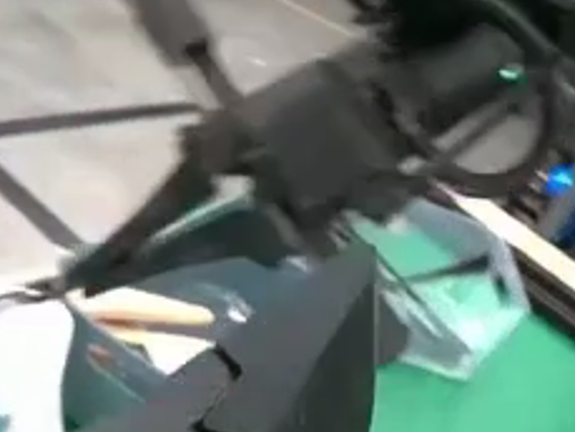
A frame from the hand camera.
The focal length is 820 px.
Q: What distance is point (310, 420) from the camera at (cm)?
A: Around 7.3 cm.
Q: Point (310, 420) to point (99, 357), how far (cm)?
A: That's roughly 39.3 cm.
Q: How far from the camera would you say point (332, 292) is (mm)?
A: About 92 mm.
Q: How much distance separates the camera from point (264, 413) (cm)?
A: About 6.6 cm.
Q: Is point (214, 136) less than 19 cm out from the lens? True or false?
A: false
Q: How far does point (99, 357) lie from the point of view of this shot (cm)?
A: About 45.1 cm from the camera.
